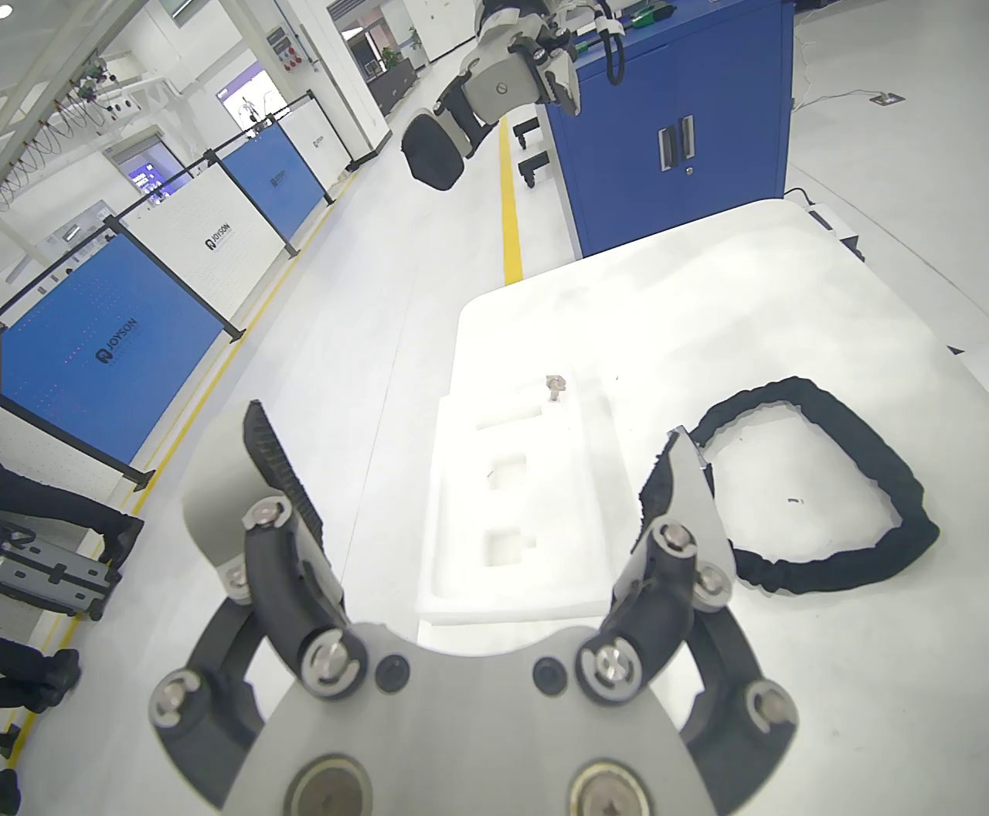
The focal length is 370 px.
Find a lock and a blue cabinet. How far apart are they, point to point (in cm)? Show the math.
Lock: at (842, 494), depth ≈ 31.3 cm
Blue cabinet: at (680, 116), depth ≈ 93.2 cm
Offset across the image ≈ 89.5 cm
Depth offset = 93.2 - 31.3 = 61.9 cm
Distance = sqrt(offset across the image^2 + depth offset^2) = sqrt(89.5^2 + 61.9^2) = 108.8 cm
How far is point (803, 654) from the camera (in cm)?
26.2
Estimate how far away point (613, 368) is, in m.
0.519
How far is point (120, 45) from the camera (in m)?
4.005
